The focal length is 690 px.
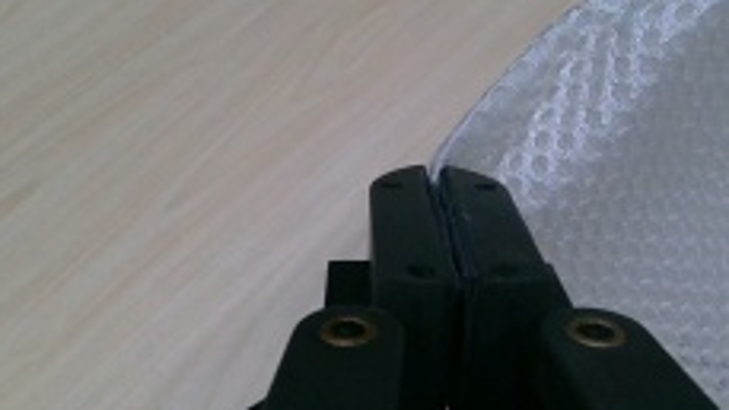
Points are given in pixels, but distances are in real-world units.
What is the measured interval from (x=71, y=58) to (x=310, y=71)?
119 millimetres

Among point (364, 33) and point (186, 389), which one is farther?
point (364, 33)

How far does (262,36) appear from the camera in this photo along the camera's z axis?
1.070 feet

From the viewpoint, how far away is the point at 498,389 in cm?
8.0

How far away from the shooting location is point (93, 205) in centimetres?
30.1

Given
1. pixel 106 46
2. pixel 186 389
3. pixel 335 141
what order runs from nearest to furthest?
pixel 186 389 < pixel 335 141 < pixel 106 46

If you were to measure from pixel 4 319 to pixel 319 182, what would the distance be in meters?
0.141

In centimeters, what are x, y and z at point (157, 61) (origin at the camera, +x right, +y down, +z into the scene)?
(-9.7, -6.7, 32.9)

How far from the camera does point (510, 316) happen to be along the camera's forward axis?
7.9 cm

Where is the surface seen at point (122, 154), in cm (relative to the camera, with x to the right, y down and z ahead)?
(-10.7, -2.2, 31.0)

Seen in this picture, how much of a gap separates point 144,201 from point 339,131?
88 mm

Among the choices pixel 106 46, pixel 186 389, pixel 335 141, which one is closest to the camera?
pixel 186 389

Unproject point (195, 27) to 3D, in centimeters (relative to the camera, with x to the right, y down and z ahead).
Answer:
(-8.0, -8.5, 33.4)

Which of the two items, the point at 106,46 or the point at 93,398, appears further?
the point at 106,46

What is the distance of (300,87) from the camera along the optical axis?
311mm

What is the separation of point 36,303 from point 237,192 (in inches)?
3.67

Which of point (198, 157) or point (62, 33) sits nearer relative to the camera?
point (198, 157)

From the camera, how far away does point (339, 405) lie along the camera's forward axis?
2.48 inches

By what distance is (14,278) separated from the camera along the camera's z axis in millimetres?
292

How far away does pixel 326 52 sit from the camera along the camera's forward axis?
0.317m

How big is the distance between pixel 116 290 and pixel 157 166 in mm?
57

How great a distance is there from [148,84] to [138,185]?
0.172 ft

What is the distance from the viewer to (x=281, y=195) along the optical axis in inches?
11.43
